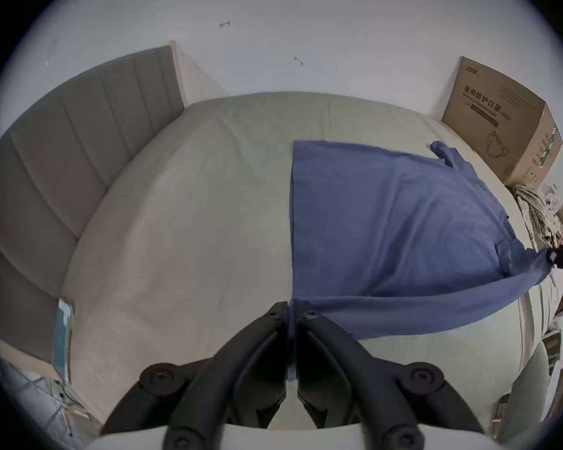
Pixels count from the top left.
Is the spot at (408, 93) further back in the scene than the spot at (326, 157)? Yes.
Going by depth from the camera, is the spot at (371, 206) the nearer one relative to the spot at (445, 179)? Yes.
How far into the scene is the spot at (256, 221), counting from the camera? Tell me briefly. Roughly 271 millimetres.
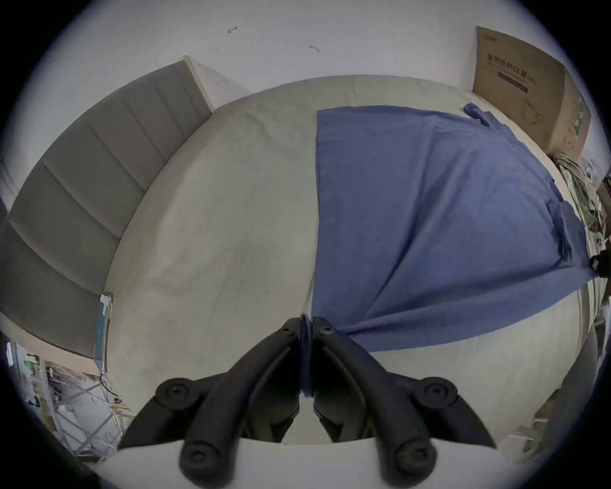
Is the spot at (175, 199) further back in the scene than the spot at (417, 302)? Yes.
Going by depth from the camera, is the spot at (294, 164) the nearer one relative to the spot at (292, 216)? No.
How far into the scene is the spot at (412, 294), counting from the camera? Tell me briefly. Roughly 132 millimetres.
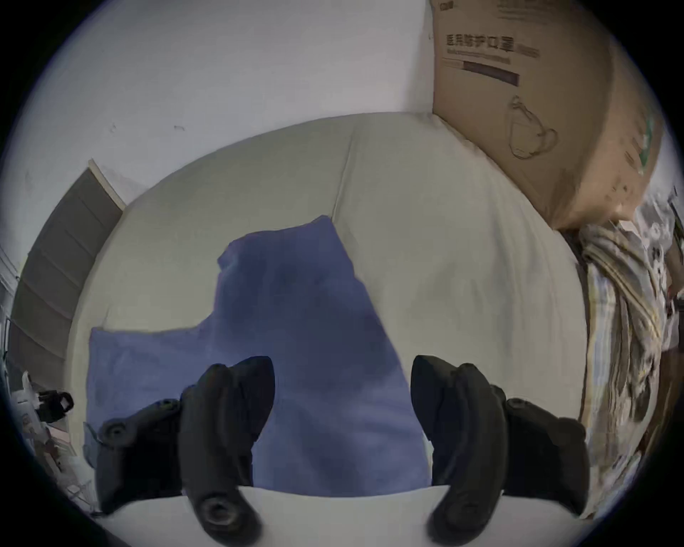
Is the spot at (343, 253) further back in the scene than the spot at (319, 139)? No.
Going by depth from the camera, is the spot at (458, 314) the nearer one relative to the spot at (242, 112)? Yes.
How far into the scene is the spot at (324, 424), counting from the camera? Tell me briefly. Roughly 137 millimetres.
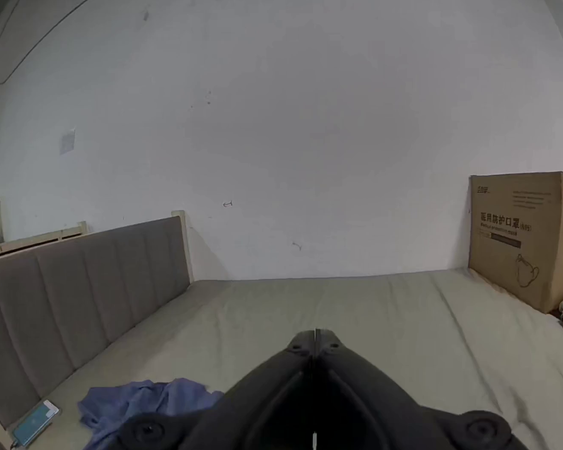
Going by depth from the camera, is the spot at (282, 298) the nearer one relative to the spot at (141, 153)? Yes.
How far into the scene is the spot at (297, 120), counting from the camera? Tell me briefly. Roughly 1089 millimetres.
